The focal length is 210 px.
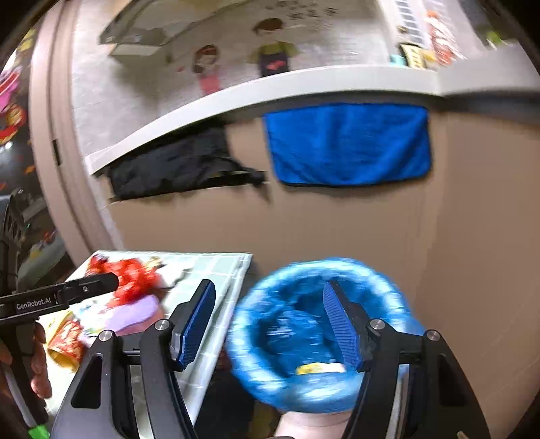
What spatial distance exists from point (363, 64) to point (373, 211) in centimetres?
74.9

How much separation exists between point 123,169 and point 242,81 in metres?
0.713

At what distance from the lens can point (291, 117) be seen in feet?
1.245

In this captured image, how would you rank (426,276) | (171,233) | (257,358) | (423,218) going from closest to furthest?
1. (257,358)
2. (423,218)
3. (426,276)
4. (171,233)

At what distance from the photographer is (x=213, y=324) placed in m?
0.265

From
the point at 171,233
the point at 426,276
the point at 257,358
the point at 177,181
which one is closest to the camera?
the point at 257,358

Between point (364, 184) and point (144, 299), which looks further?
point (364, 184)

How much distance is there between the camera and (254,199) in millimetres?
519

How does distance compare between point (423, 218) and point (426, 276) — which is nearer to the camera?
point (423, 218)

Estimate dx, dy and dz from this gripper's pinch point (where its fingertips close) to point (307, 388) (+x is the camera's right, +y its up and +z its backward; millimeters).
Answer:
(39, -125, -32)

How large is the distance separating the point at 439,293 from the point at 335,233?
1.281ft

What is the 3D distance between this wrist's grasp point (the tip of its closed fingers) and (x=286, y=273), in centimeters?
21.0

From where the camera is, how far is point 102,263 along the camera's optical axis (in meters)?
0.385

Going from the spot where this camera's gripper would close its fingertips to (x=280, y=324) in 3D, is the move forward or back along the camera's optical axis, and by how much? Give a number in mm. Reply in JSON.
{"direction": "forward", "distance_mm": 161}

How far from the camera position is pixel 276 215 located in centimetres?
51.8

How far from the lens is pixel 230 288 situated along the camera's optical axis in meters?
0.327

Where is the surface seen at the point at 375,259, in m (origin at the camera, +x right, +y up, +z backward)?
(0.273, -0.077, -0.475)

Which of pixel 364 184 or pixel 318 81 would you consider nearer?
pixel 318 81

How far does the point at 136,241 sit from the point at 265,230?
0.722 m

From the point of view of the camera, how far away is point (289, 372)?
0.277 metres

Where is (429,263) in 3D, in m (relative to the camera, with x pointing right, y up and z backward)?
(0.420, -0.090, -0.414)

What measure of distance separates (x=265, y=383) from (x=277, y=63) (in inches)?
44.23

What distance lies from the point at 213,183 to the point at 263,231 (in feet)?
0.615

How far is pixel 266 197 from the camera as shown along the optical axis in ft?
1.655

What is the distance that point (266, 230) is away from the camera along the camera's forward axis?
553 mm

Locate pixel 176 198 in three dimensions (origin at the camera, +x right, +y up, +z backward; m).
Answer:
(-0.298, 0.100, -0.621)

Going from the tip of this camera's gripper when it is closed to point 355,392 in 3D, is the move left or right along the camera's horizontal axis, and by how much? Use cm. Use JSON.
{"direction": "right", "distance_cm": 8.7}
